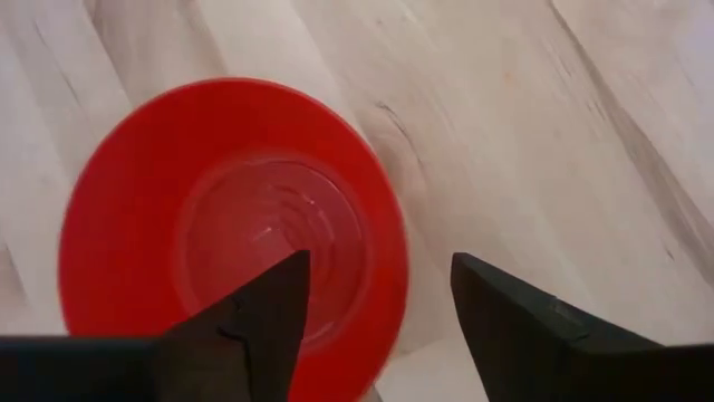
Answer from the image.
I'm trying to figure out if the spot at 47,229 or the spot at 281,278 is closer to the camera. Which?
[A] the spot at 281,278
[B] the spot at 47,229
Answer: [A]
depth from camera for the spot at 125,369
[A] 3.4 cm
[B] 5.6 cm
Answer: [A]
camera to the spot at 446,185 longer than camera to the spot at 252,97?
[A] No
[B] Yes
Answer: [B]
So which is further, the spot at 122,67 or the spot at 343,192?
[A] the spot at 122,67
[B] the spot at 343,192
Answer: [A]
The spot at 446,185 and the spot at 281,278: distance?
[A] 9.3 cm
[B] 3.8 cm
[C] 2.4 cm
[D] 5.9 cm
Answer: [A]
Distance between the spot at 343,192 and the spot at 47,229 please
[A] 33.2 cm
[B] 16.0 cm
Answer: [B]
The spot at 125,369 to the spot at 252,97, how far?
[A] 43.2 cm
[B] 11.4 cm
[C] 84.0 cm
[D] 22.2 cm
Answer: [B]
